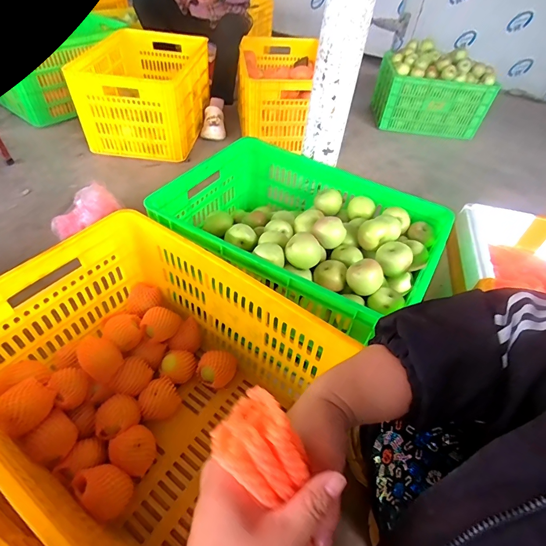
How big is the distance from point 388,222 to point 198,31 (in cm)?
132.1

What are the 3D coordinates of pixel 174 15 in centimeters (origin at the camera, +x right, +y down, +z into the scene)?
(-41.9, -109.5, 148.3)

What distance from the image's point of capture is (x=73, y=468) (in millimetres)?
621

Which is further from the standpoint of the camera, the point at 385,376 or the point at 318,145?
the point at 318,145

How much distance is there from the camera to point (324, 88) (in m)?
0.797

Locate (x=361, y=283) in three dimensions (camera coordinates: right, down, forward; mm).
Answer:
(169, 21, 667)

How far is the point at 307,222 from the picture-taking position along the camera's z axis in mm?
785

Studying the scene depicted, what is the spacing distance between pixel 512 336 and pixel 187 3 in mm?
1787

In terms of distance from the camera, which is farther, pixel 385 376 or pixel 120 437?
pixel 120 437

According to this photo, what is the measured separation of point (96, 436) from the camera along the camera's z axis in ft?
2.204

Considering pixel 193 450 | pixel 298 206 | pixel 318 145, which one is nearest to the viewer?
pixel 193 450

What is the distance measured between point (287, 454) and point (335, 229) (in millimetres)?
556

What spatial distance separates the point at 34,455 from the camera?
1.978 feet

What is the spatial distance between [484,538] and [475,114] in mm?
1883

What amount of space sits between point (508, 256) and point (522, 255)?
0.038 meters

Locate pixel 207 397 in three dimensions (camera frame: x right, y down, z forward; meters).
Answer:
(-0.147, 0.280, 0.784)

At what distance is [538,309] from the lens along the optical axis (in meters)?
0.325

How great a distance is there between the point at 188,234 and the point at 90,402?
1.311ft

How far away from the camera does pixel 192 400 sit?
774 millimetres

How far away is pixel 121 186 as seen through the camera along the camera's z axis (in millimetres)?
1321

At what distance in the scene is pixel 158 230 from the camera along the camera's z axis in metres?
0.703

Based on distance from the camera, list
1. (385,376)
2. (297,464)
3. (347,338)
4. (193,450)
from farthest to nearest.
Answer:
(193,450) > (347,338) > (385,376) > (297,464)
